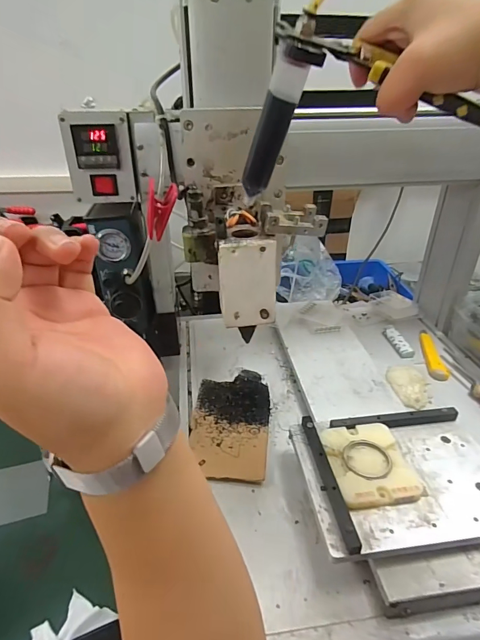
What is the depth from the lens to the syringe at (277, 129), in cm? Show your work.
Edges: (303, 47), (252, 200)
Real size parallel to the image plane ≈ 13.0 cm
Apparent size = √((303 − 252)² + (200 − 47)²) = 161 px
Focal length ≈ 390 px
Depth = focal length × real size / apparent size = 390 × 13.0 / 161 = 31.5 cm
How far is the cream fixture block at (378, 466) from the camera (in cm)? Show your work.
Edges: (357, 425), (389, 506)
Real size parallel to the image plane ≈ 8.8 cm
Apparent size = √((389 − 357)² + (506 − 425)²) = 87 px
Depth = focal length × real size / apparent size = 390 × 8.8 / 87 = 39.4 cm
